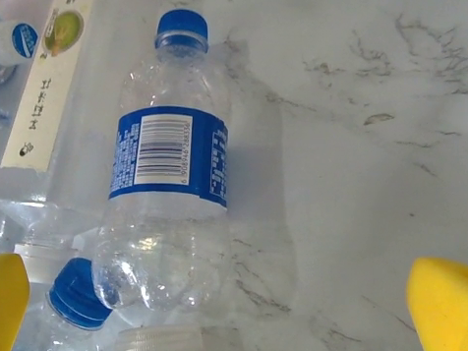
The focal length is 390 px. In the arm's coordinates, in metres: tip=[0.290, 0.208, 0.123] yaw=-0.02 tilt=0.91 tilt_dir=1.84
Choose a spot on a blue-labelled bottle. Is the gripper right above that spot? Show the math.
Blue-labelled bottle: pixel (161, 257)
Spot straight below the gripper: (296, 289)
Offset right in the image ~ -0.046 m
Offset up in the image ~ 0.011 m
Image right, in the arm's axes = (cos(yaw), sin(yaw)) = (cos(-0.02), sin(-0.02)) = (1.000, -0.020)
Image up, in the arm's axes = (-sin(yaw), cos(yaw)) = (0.020, 1.000)
Move = offset right * image right + offset up * image up = -0.046 * (1.000, -0.020) + 0.011 * (0.020, 1.000) = (-0.046, 0.012) m
New position = tip + move = (0.290, 0.208) + (-0.046, 0.012) = (0.244, 0.220) m
Length of the move = sqrt((-0.046)**2 + 0.012**2) = 0.048 m
Lined up (within 0.02 m)? 0.048 >= 0.02, so no
